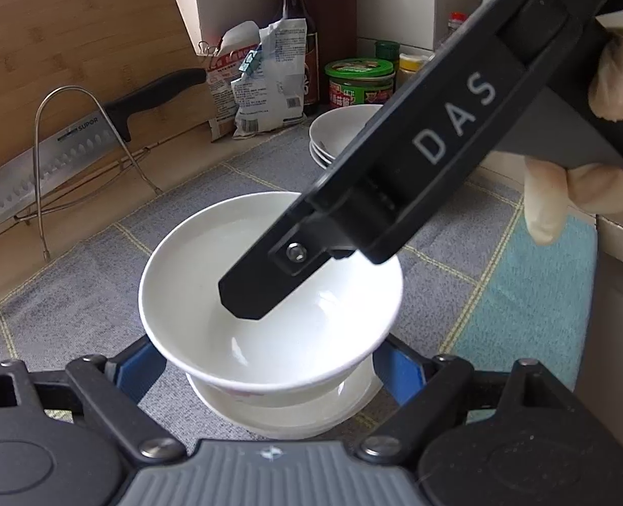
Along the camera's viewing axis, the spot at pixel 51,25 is 269mm out.
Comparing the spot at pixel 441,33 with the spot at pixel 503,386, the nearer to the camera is the spot at pixel 503,386.
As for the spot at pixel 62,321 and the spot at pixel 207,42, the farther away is the spot at pixel 207,42.
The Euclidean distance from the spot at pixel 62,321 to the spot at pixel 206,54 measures 391mm.
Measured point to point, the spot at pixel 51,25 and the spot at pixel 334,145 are 346mm apart.
